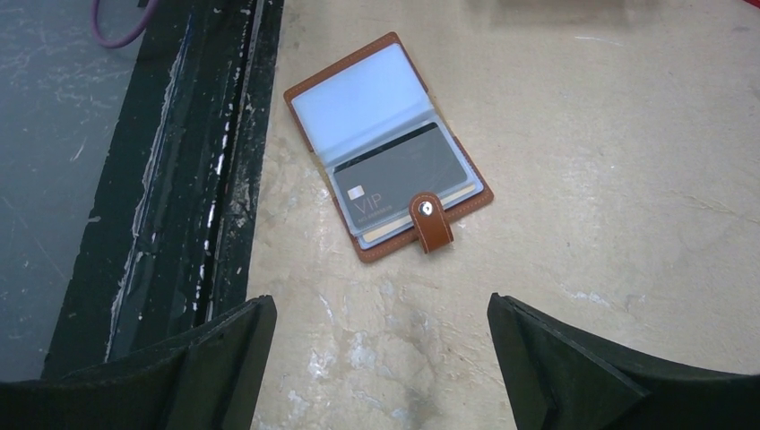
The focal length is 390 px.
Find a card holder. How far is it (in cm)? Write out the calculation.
Position in the image: (362, 98)
Opposite edges: (329, 187), (445, 123)
Size in pixels = √((445 − 329)² + (187 − 123)²) = 132 px
Real size ≈ 9.9 cm
Distance = focal length × real size / size in pixels = 390 × 9.9 / 132 = 29.2 cm
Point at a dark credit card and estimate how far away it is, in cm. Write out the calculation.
Position in the image: (412, 166)
Opposite edges: (345, 201), (452, 151)
Size in pixels = √((452 − 345)² + (201 − 151)²) = 118 px
Real size ≈ 8.5 cm
Distance = focal length × real size / size in pixels = 390 × 8.5 / 118 = 28.1 cm
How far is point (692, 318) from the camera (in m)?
0.228
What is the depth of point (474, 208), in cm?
27.1
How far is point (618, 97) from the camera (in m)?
0.283
